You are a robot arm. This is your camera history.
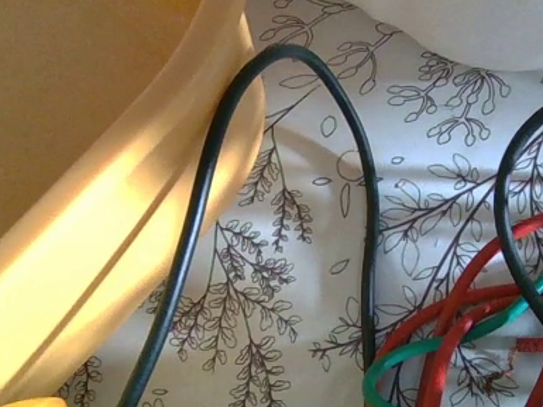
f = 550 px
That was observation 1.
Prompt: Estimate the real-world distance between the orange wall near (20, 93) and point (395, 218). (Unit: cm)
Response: about 12.0 cm

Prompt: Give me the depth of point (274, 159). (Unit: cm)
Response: about 15.3 cm

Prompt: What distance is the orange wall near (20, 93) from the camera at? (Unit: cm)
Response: about 17.7 cm

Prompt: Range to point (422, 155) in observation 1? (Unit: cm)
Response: about 14.2 cm

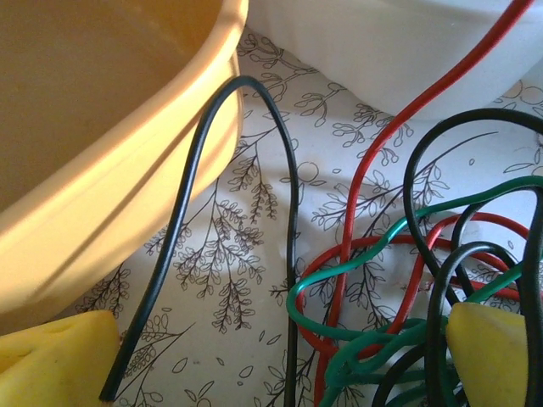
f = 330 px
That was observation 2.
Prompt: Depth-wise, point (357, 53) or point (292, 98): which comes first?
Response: point (357, 53)

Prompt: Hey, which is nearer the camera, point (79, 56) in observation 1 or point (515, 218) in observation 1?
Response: point (515, 218) in observation 1

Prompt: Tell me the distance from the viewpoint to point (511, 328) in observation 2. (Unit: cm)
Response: about 7.4 cm

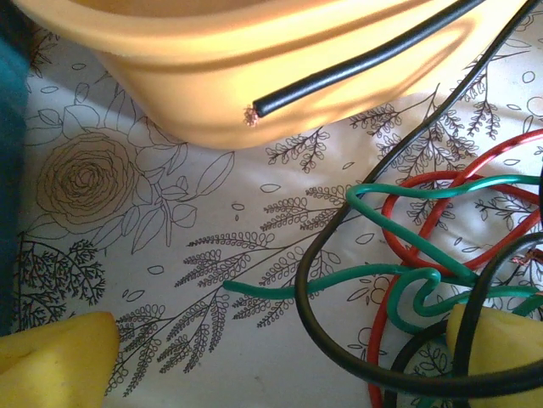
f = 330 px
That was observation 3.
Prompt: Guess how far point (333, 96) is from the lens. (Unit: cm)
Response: about 10.4 cm

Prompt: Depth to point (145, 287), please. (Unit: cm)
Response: about 10.8 cm

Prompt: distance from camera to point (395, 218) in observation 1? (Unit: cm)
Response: about 13.9 cm

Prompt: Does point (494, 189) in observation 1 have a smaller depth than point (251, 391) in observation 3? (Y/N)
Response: N

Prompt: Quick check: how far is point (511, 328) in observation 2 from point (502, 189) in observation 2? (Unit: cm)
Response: about 6.1 cm

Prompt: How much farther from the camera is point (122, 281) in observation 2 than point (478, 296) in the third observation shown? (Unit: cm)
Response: 5.2 cm

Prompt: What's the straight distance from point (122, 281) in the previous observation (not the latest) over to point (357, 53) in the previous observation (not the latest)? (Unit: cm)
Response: about 12.1 cm

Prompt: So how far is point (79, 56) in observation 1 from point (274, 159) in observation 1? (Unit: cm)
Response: about 7.1 cm

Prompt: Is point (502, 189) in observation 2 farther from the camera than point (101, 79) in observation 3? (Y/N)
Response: N

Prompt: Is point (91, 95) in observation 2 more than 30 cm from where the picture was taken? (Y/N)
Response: N

